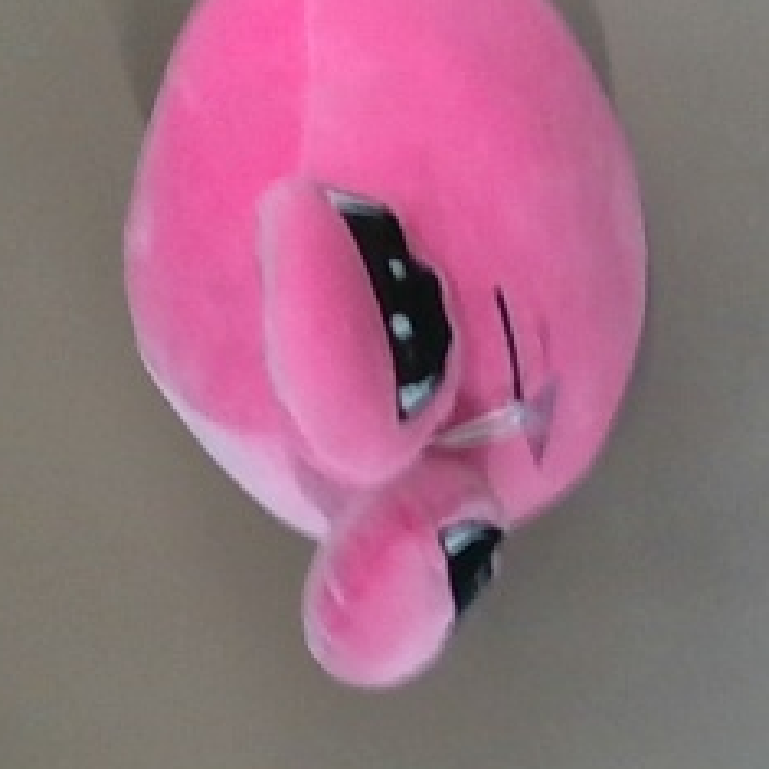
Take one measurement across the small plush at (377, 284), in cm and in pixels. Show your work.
True size ≈ 13.6 cm
Opposite edges: (172, 404), (624, 141)
Size in the image = √((624 − 172)² + (404 − 141)²) = 523 px
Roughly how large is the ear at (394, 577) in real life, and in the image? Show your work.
True size ≈ 5.8 cm
Opposite edges: (329, 673), (468, 470)
Size in the image = √((468 − 329)² + (673 − 470)²) = 246 px
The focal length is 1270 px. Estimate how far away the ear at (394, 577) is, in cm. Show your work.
Distance from the camera = focal length × true size / size in the image = 1270 × 5.8 / 246 = 29.9 cm
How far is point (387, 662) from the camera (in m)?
0.293
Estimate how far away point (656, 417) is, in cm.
43.5
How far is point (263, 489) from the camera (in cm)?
33.0
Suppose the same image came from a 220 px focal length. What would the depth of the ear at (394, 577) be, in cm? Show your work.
Distance from the camera = focal length × true size / size in the image = 220 × 5.8 / 246 = 5.2 cm
